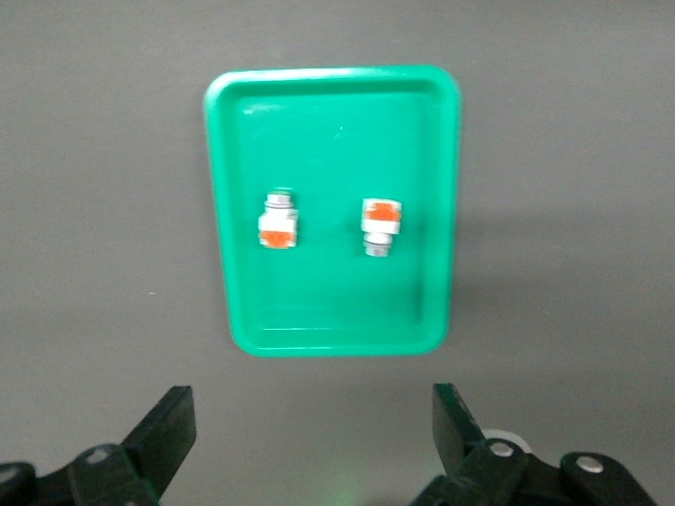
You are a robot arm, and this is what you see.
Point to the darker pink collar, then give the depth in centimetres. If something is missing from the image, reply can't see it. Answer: can't see it
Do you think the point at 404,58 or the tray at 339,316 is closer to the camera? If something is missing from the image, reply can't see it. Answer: point at 404,58
